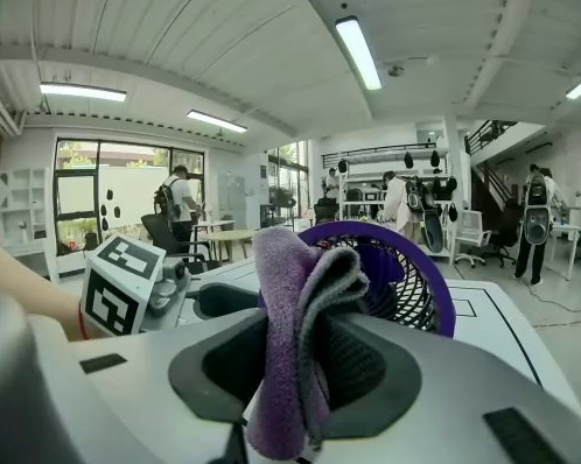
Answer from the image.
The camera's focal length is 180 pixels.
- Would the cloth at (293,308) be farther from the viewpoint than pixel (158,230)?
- no
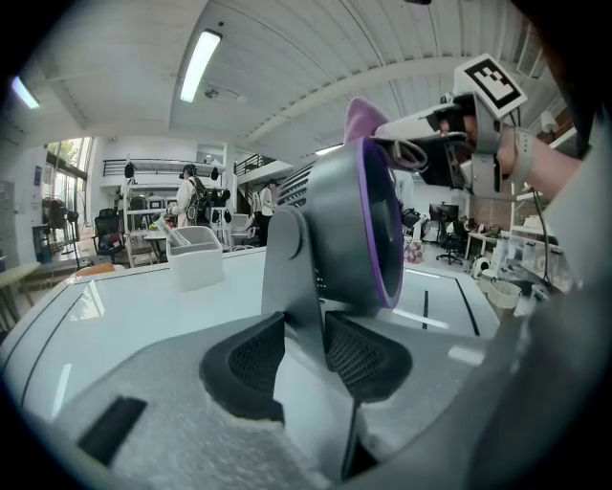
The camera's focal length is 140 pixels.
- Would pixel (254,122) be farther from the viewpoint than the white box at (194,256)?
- yes
